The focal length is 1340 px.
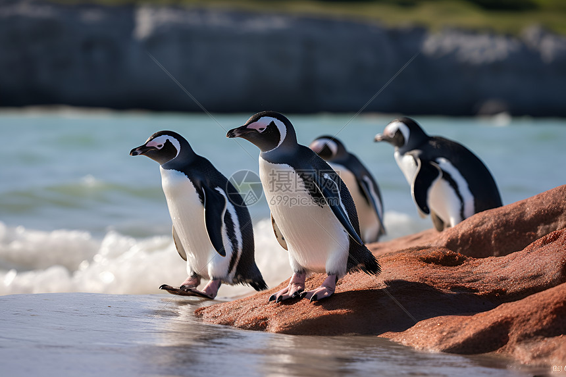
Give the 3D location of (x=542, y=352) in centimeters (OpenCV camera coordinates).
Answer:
(90, 57, 464)

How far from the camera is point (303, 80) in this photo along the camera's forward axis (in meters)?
79.7

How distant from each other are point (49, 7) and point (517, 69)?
1077 inches

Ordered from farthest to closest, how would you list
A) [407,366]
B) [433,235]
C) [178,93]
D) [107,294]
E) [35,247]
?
[178,93] → [35,247] → [433,235] → [107,294] → [407,366]

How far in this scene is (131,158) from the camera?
87.4 ft

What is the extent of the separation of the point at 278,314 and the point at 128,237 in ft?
25.0

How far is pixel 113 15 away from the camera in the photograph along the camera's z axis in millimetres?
75625

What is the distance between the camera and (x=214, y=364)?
449 cm

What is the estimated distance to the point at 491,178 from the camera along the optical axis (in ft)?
34.1

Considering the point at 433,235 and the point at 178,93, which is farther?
the point at 178,93

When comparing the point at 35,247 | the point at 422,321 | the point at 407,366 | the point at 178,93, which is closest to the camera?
the point at 407,366

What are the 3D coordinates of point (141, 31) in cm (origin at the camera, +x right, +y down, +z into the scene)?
(-796, -883, 7525)

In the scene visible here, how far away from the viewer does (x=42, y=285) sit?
997 cm

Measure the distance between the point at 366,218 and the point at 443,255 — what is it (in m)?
5.81

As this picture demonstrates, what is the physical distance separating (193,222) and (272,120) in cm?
197

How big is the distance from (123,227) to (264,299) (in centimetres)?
882

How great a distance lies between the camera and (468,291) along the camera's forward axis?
5859 mm

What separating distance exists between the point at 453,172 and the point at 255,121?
4271 mm

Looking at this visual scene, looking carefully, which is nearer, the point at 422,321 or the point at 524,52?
the point at 422,321

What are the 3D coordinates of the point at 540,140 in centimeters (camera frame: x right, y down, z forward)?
(726, -136, 3787)

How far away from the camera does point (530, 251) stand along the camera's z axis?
635cm

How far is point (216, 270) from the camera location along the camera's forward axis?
7.82 meters

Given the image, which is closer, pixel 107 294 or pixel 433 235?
pixel 107 294
